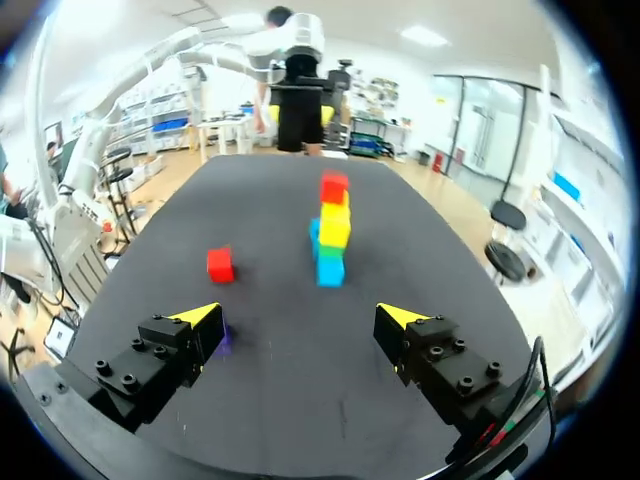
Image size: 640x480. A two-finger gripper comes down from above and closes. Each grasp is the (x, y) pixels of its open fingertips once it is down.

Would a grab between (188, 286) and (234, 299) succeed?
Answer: No

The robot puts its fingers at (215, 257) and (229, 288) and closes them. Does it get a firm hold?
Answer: Yes

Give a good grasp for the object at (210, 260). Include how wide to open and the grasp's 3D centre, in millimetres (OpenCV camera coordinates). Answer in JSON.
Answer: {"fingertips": [[204, 273], [241, 268]], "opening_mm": 52, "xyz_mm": [-111, 51, 263]}

